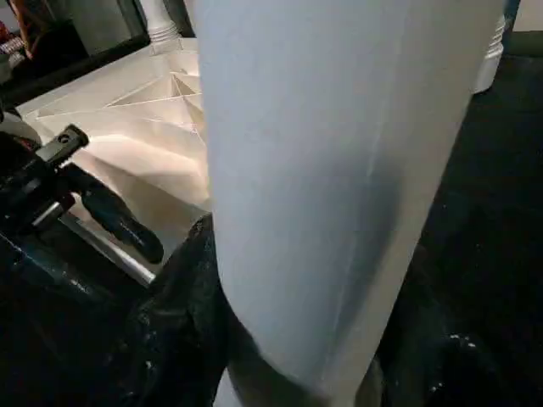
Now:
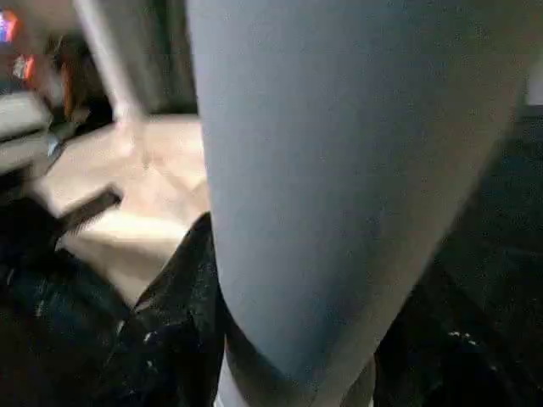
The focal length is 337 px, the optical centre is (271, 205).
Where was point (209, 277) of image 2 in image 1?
on the gripper
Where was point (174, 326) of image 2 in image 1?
on the gripper
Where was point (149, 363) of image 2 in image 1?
on the gripper
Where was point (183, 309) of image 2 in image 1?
on the gripper
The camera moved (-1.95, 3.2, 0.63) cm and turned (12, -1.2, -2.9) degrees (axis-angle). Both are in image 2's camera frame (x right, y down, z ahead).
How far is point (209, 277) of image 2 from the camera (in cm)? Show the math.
Match in image 1: it moves with the camera, so can't triangulate
Depth by eye ≈ 7.2 cm
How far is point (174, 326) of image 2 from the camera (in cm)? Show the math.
Match in image 1: it moves with the camera, so can't triangulate
Depth by eye ≈ 6.1 cm
